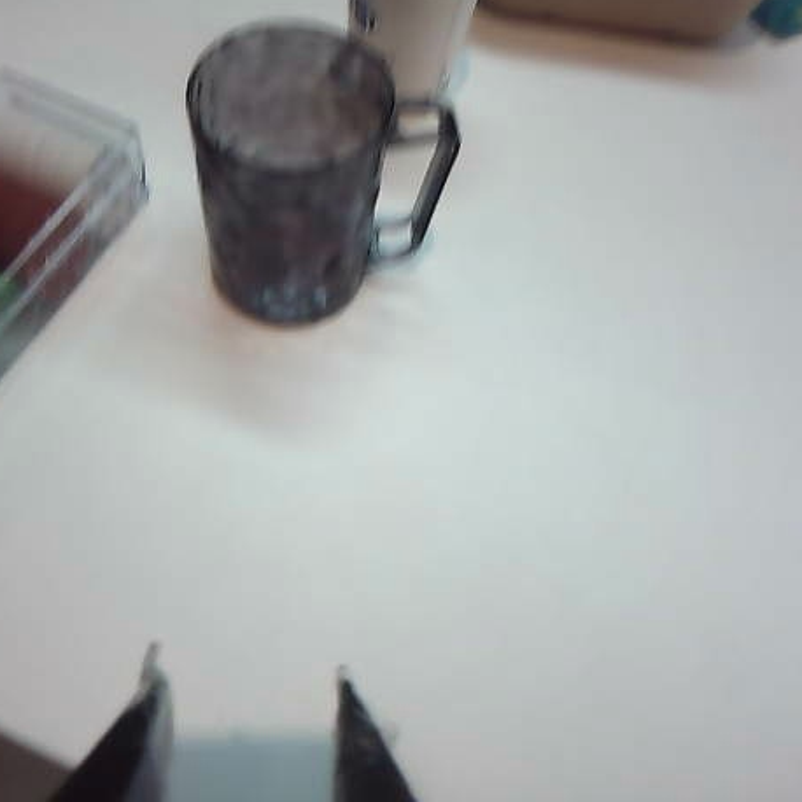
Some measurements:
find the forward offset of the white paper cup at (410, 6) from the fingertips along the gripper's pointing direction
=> 32.8 centimetres ahead.
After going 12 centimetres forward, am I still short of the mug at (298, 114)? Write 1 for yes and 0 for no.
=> 1
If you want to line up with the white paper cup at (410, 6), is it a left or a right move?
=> right
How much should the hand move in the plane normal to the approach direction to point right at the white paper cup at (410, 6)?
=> It's 4.1 centimetres right and 3.7 centimetres up.
